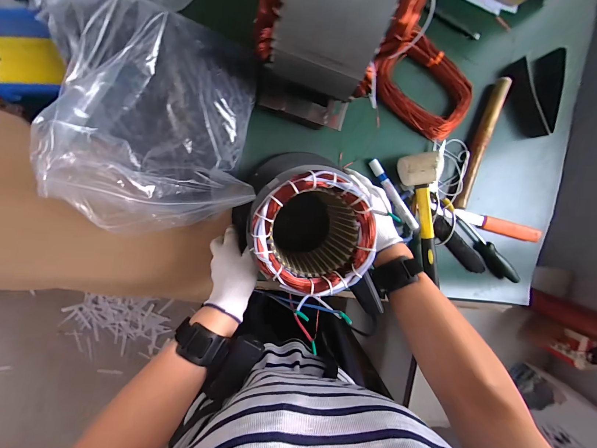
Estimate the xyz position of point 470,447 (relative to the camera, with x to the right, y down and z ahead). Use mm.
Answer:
(169, 219, 252)

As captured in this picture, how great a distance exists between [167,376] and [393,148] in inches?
17.80

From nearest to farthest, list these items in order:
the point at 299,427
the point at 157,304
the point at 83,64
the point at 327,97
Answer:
the point at 299,427
the point at 83,64
the point at 327,97
the point at 157,304

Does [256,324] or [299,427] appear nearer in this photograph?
[299,427]

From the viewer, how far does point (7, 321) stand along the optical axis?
116.9 centimetres

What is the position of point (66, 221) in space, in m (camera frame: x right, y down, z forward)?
(-0.412, -0.005, 0.457)

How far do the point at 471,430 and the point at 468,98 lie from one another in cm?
47.6

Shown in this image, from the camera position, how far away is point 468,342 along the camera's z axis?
281 millimetres

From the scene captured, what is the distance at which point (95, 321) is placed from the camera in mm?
1213

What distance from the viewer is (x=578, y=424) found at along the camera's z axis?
2.057 feet

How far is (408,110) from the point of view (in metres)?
0.43

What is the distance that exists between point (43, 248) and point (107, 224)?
20.3cm

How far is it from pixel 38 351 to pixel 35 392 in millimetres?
231

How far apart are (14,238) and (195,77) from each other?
0.42 metres

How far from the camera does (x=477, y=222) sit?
57.2 centimetres

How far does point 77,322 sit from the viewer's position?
1193 mm

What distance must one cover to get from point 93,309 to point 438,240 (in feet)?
4.76

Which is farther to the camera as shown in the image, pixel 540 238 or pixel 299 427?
pixel 540 238

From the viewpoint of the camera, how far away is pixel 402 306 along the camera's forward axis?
0.32m

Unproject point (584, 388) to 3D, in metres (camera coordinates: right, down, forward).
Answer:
(0.804, 0.463, 0.724)

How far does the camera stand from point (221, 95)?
340 millimetres

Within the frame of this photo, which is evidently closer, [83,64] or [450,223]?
[83,64]

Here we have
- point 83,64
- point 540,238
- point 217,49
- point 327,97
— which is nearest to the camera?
point 83,64
